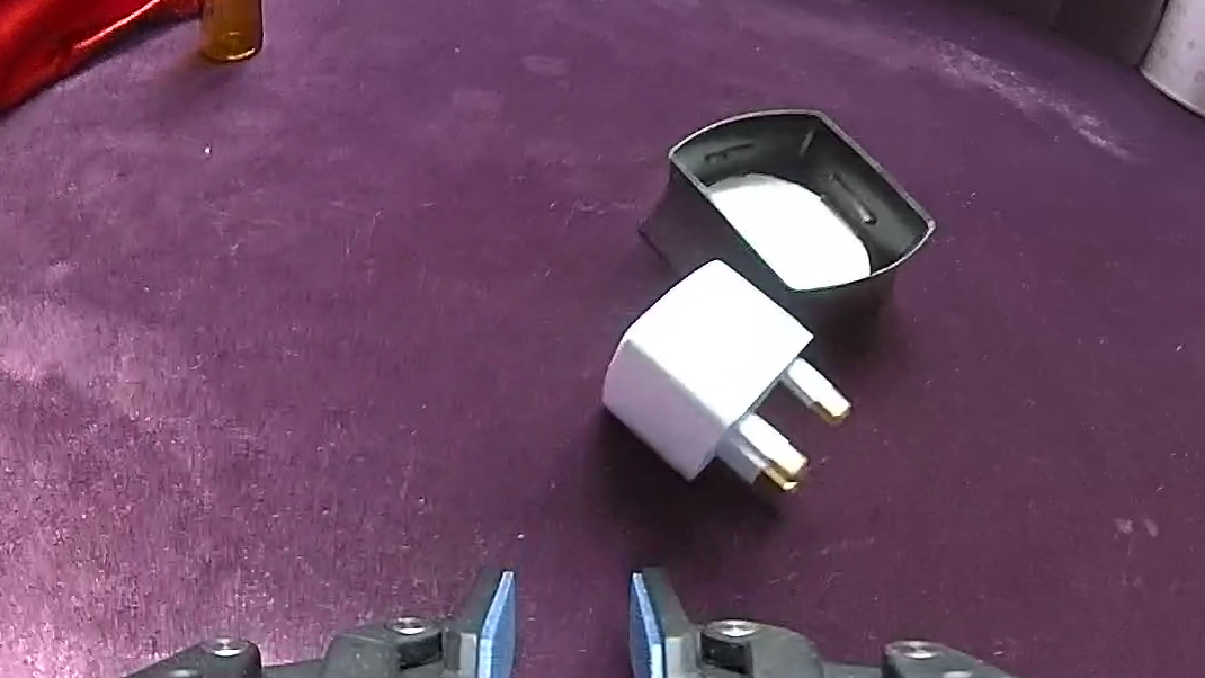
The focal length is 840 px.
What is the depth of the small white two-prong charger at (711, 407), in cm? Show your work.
Actual size ≈ 4.2 cm
Edges: (667, 463), (788, 313)
Size in the image = √((788 − 667)² + (463 − 313)²) = 193 px
Depth = focal length × actual size ÷ size in the image = 840 × 4.2 ÷ 193 = 18.3 cm
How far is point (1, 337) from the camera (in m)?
0.174
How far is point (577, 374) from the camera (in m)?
0.204
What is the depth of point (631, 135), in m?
0.260
